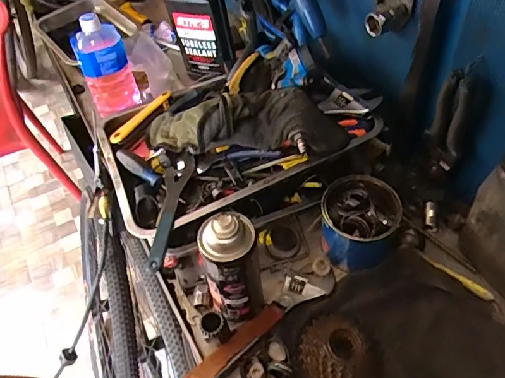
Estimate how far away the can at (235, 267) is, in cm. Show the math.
Endpoints: (220, 212), (247, 319)
Actual span ≈ 13.0 cm
Apparent span = √((247 - 220)² + (319 - 212)²) = 110 px
Focal length ≈ 460 px
Distance = focal length × actual span / apparent span = 460 × 13.0 / 110 = 54.4 cm
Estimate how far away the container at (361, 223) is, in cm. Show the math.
Endpoints: (361, 174), (361, 271)
Actual span ≈ 13.2 cm
Apparent span = 271 - 174 = 97 px
Distance = focal length × actual span / apparent span = 460 × 13.2 / 97 = 62.6 cm
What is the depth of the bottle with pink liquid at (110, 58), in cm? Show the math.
Endpoints: (85, 13), (122, 110)
Actual span ≈ 18.2 cm
Apparent span = √((122 - 85)² + (110 - 13)²) = 104 px
Distance = focal length × actual span / apparent span = 460 × 18.2 / 104 = 80.5 cm
